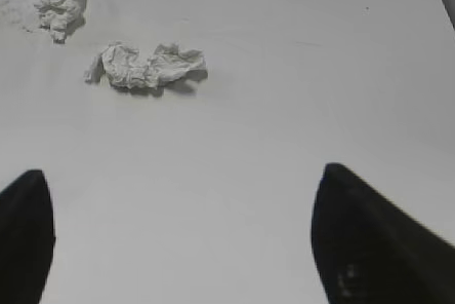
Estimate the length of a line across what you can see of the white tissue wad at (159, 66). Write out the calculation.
True span: about 9.5 cm
Opposite edges: (90, 66), (205, 66)
Apparent span = 205 - 90 = 115 px
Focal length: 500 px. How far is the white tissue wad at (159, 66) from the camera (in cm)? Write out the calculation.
Depth = focal length * true span / apparent span = 500 * 9.5 / 115 = 41.3 cm
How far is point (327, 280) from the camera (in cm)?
11.4
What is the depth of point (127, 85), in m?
0.405
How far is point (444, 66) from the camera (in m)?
0.463
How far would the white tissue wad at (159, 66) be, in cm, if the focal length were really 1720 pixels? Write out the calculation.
Depth = focal length * true span / apparent span = 1720 * 9.5 / 115 = 142.1 cm
